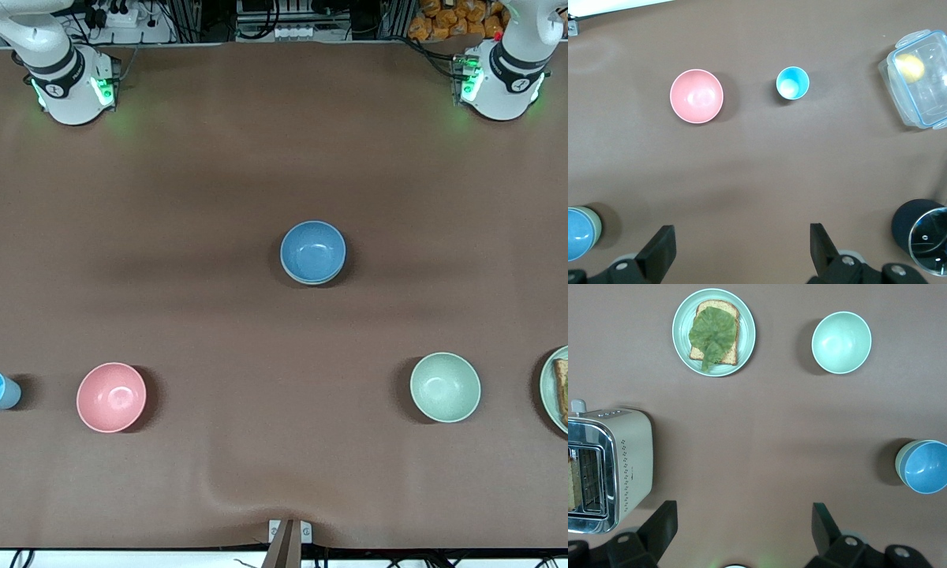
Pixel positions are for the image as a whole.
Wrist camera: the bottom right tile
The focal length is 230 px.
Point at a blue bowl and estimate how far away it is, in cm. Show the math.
Position in the image: (925, 467)
Opposite edges: (921, 440), (921, 493)
Size in pixels = 493 - 440 = 53 px
Actual size ≈ 13.5 cm
Depth = focal length * actual size / size in pixels = 230 * 13.5 / 53 = 58.6 cm
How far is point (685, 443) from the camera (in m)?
0.63
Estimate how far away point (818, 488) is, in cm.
64.7
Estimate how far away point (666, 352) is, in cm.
57.9
